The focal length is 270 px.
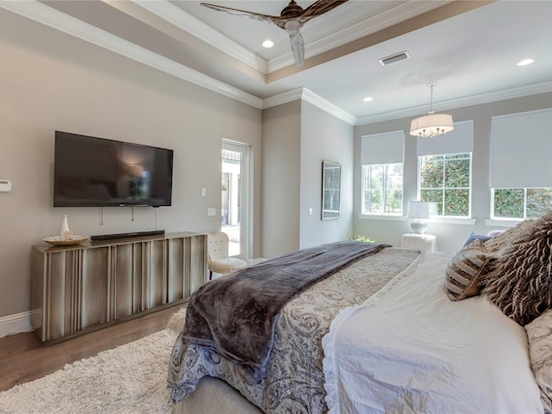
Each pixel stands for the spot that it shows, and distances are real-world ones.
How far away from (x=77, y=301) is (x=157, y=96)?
2.56 meters

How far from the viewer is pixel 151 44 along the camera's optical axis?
314 centimetres

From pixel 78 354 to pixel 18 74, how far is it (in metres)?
2.58

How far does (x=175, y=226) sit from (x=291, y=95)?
2.84 metres

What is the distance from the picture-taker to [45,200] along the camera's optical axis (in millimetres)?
2626

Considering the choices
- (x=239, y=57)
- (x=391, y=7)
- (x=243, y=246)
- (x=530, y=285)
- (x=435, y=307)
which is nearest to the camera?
(x=530, y=285)

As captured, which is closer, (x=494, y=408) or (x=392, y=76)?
(x=494, y=408)

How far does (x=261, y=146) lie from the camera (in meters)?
5.07

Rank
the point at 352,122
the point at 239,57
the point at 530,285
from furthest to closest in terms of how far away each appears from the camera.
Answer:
1. the point at 352,122
2. the point at 239,57
3. the point at 530,285

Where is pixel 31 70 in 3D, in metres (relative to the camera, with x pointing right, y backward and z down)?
(-2.35, -2.52, -1.31)

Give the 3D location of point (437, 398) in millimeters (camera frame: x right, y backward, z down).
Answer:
(496, -866, 592)

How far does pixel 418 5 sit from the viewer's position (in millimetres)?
2911

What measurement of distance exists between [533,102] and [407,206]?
2.43 meters

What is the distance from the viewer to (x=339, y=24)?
3338 millimetres

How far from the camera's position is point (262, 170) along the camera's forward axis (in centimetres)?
503

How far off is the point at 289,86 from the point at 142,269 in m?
3.45

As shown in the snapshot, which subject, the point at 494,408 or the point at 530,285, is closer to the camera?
the point at 494,408

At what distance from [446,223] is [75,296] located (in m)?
5.73

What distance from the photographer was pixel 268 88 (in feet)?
14.8

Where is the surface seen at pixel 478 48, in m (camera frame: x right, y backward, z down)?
(2.41, -3.38, -1.90)

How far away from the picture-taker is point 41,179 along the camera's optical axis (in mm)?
2600

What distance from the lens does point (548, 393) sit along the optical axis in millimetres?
797

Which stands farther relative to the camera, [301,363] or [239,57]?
[239,57]
